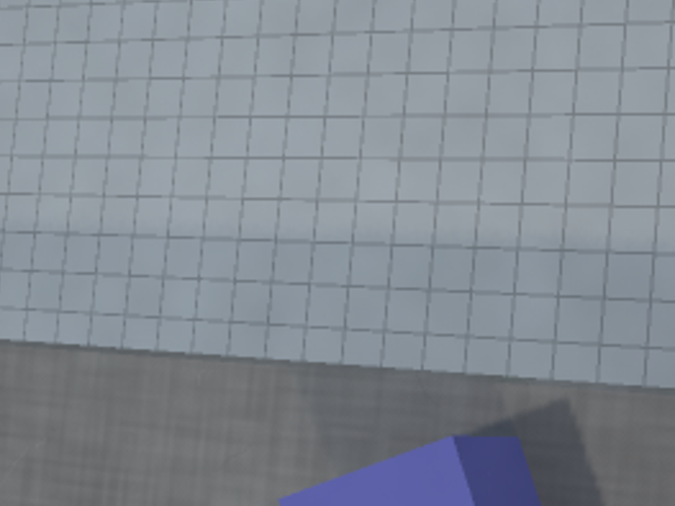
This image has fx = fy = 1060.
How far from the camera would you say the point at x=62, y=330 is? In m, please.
I'd estimate 1.357 m.
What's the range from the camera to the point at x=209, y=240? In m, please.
Somewhere near 1.289 m.
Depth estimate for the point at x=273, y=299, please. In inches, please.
The camera is 48.8 in from the point at x=273, y=299.
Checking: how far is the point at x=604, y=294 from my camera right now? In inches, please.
Close to 42.4 in.
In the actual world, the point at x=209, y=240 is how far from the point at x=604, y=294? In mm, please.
Roughly 478 mm.
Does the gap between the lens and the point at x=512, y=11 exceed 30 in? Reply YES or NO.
YES
